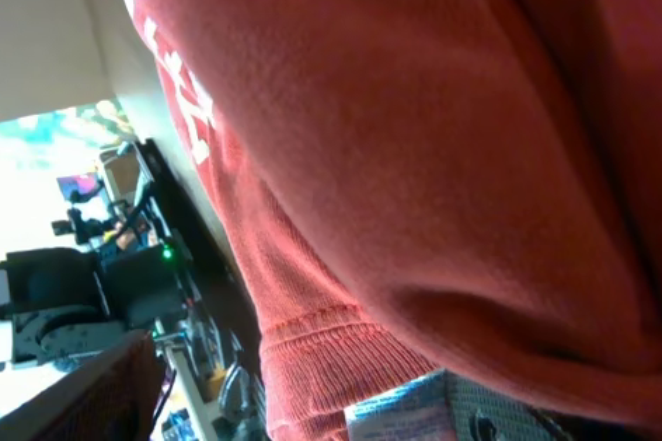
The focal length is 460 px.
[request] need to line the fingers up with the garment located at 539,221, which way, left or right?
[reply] Right.
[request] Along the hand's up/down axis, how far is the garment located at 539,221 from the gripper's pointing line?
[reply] Up: 3.9 centimeters.
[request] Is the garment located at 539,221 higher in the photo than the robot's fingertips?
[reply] Yes.
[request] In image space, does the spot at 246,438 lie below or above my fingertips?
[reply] Below.
